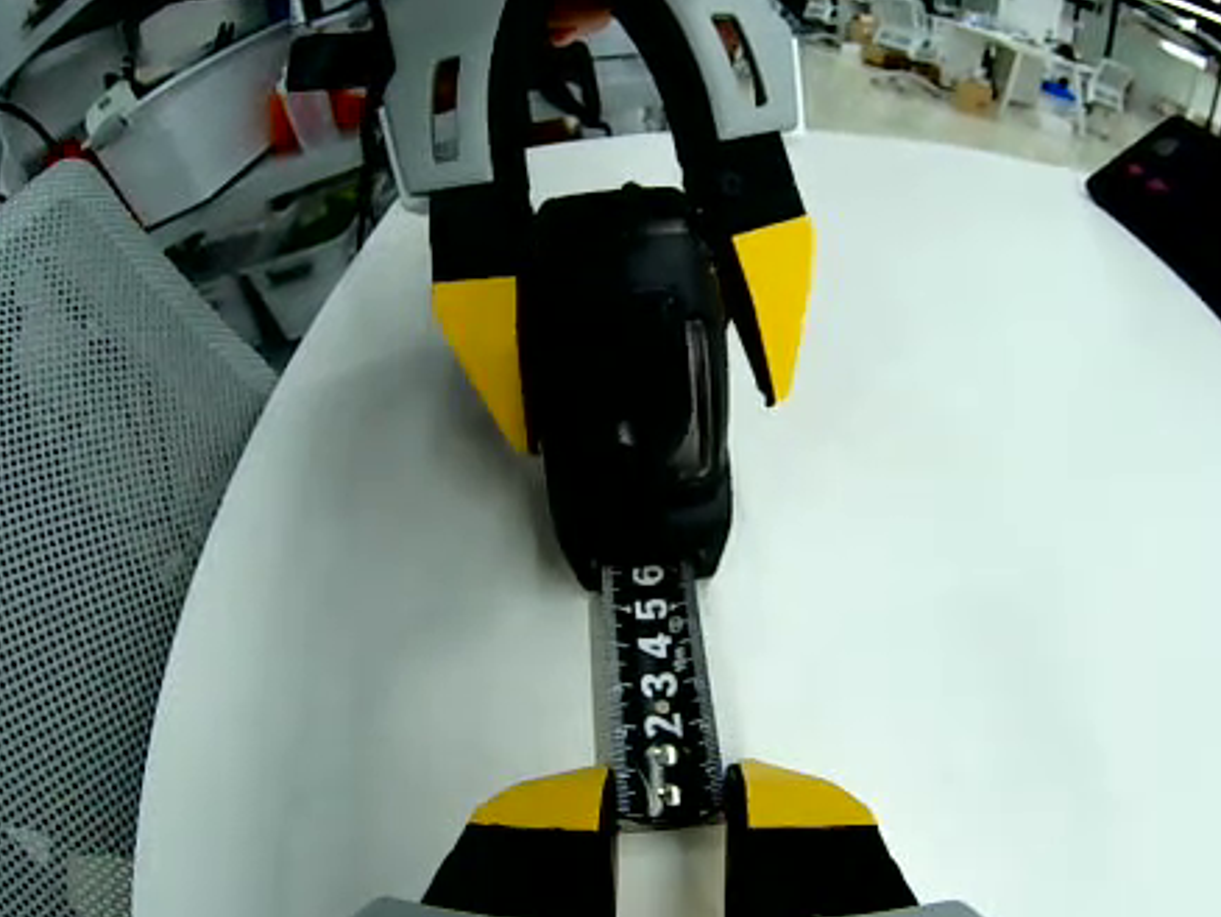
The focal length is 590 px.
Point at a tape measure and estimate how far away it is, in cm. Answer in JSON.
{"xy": [656, 712], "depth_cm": 12.4}
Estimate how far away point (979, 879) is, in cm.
10.3
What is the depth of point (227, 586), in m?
0.16
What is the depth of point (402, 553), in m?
0.17
